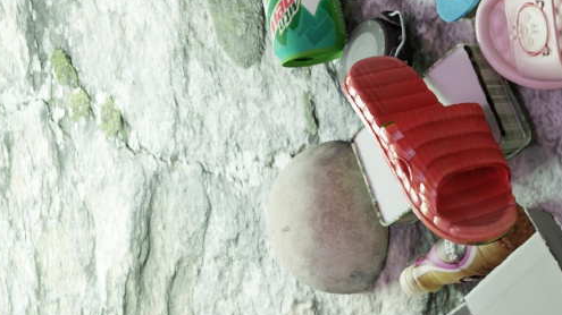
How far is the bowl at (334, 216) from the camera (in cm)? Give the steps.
Edge pixels: (327, 141), (327, 293)
Actual span ≈ 17.2 cm
Span in pixels = 293 − 141 = 152 px
Focal length ≈ 1040 px
Depth = focal length × actual span ÷ span in pixels = 1040 × 17.2 ÷ 152 = 117.7 cm
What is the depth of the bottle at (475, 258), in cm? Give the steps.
Edge pixels: (400, 285), (534, 226)
Actual span ≈ 14.4 cm
Span in pixels = √((534 − 400)² + (285 − 226)²) = 146 px
Depth = focal length × actual span ÷ span in pixels = 1040 × 14.4 ÷ 146 = 102.6 cm
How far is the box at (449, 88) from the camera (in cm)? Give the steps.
Edge pixels: (364, 178), (513, 84)
Actual span ≈ 17.6 cm
Span in pixels = √((513 − 364)² + (178 − 84)²) = 176 px
Depth = focal length × actual span ÷ span in pixels = 1040 × 17.6 ÷ 176 = 104.0 cm
